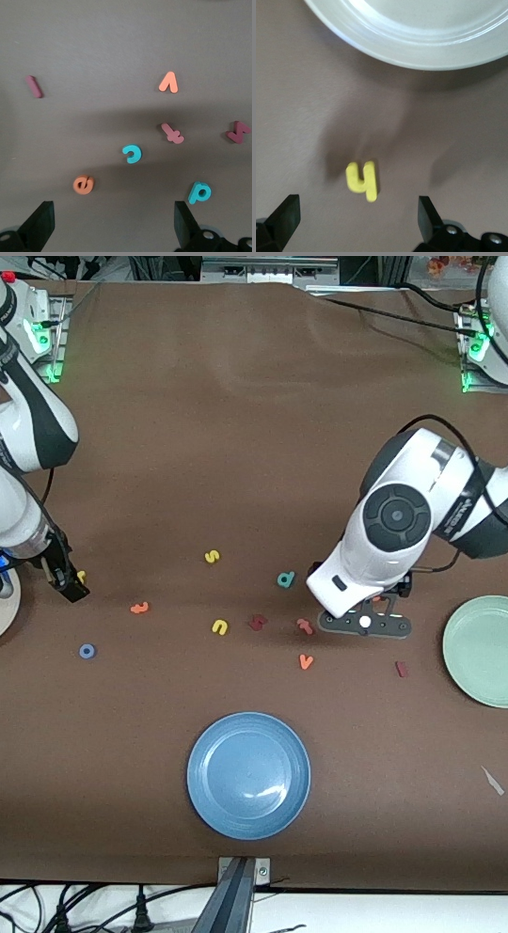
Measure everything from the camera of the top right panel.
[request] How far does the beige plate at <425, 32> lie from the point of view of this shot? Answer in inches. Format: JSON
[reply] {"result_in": 5.5}
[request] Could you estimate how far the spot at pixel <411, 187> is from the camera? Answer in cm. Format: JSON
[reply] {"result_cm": 17.3}
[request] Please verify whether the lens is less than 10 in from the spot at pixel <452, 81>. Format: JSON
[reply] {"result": true}
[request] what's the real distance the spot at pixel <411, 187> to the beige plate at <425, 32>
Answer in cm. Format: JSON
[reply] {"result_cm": 12.1}
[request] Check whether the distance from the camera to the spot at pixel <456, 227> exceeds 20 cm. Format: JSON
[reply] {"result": false}
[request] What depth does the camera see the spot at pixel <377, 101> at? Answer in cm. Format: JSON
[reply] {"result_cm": 15.7}
